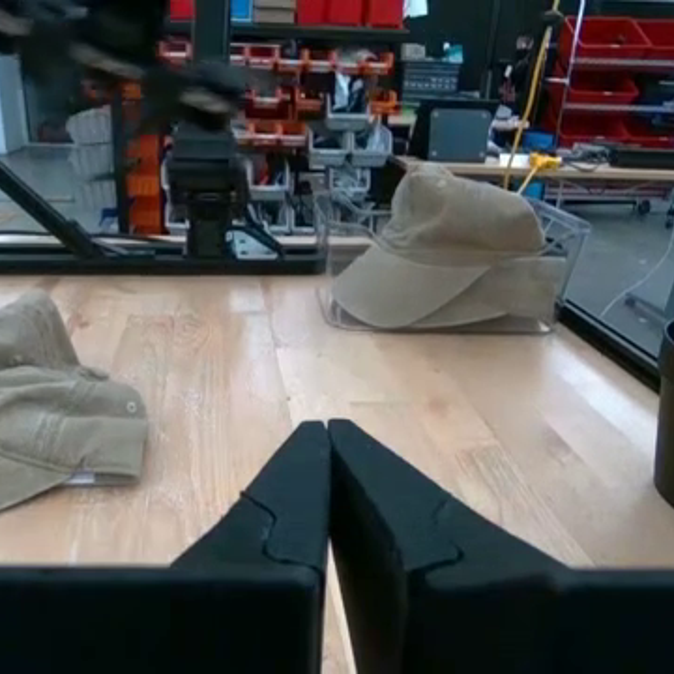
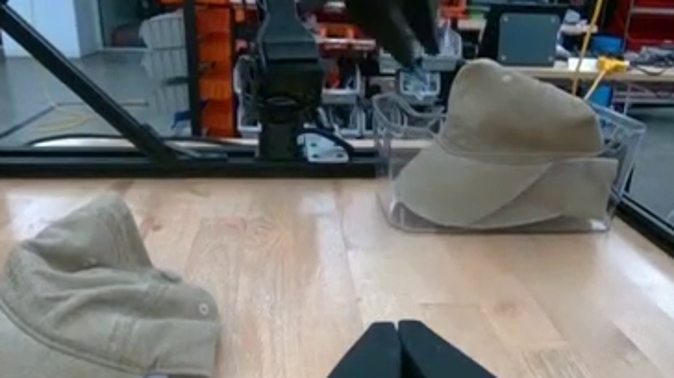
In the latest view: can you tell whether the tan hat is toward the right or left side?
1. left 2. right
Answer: 2
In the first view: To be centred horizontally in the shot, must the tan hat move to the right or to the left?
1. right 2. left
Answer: 2
